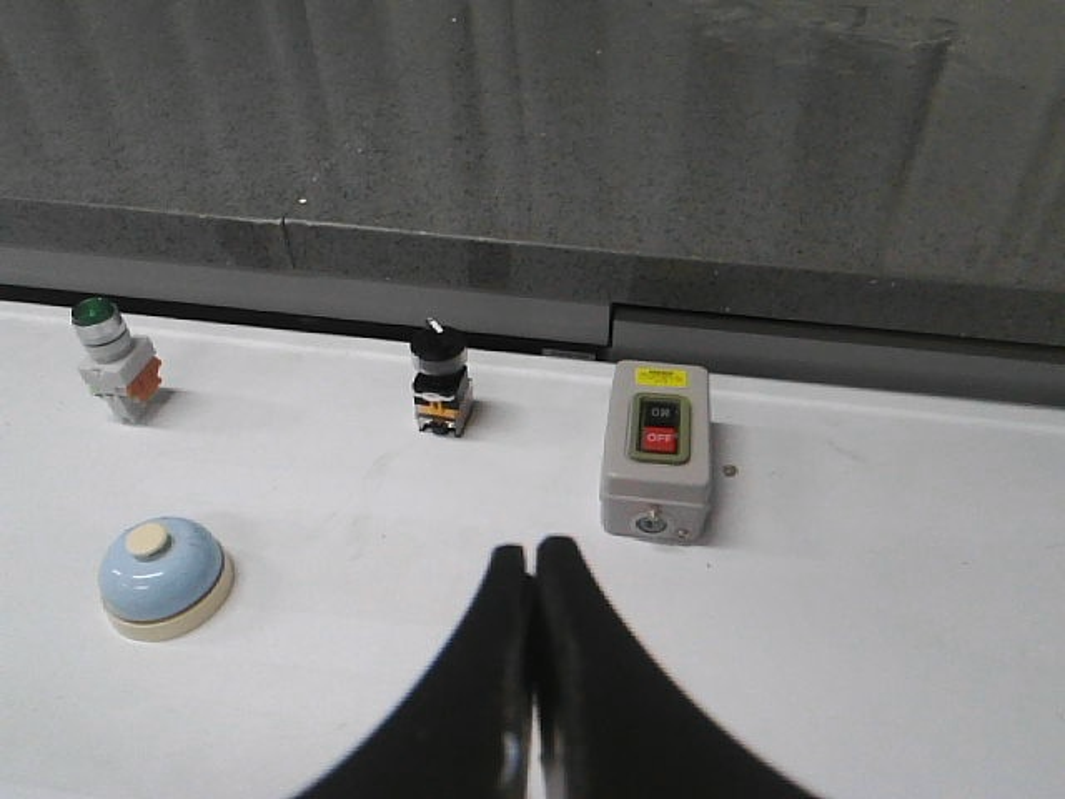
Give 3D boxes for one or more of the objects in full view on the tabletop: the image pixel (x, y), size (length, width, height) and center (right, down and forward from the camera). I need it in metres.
1. light blue round button: [157, 568]; [0.055, 0.041, 0.040]; [-0.183, 0.090, 0.413] m
2. gray switch box: [654, 485]; [0.090, 0.055, 0.051]; [0.070, 0.031, 0.460] m

